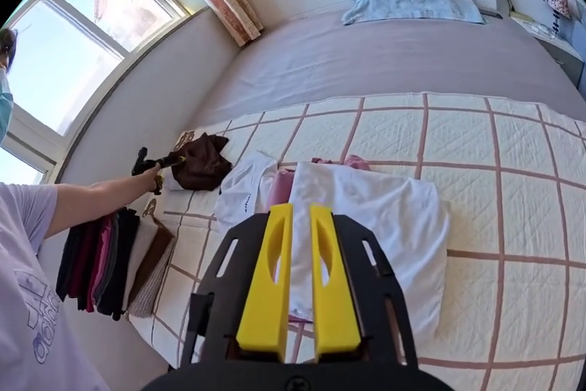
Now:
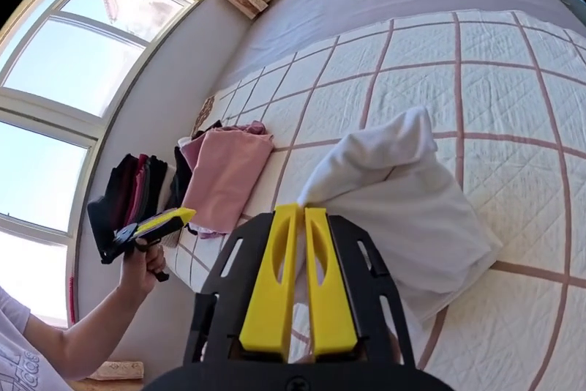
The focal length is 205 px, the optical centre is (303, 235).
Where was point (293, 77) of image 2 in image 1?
[309, 136]
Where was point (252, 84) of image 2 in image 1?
[248, 130]
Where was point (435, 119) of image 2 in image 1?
[483, 237]
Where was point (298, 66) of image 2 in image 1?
[314, 124]
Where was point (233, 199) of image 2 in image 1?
hidden
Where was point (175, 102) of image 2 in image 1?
[148, 132]
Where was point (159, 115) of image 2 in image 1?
[128, 145]
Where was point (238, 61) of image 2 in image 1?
[224, 94]
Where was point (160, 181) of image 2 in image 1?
[131, 240]
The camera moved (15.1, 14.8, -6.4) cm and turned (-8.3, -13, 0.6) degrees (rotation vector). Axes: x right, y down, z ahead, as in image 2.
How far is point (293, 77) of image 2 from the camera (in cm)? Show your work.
Same point in image 1: (309, 136)
Lens distortion: too large to triangulate
Estimated depth ≈ 50.9 cm
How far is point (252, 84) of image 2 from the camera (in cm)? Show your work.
Same point in image 1: (248, 130)
Lens distortion: too large to triangulate
Estimated depth ≈ 67.5 cm
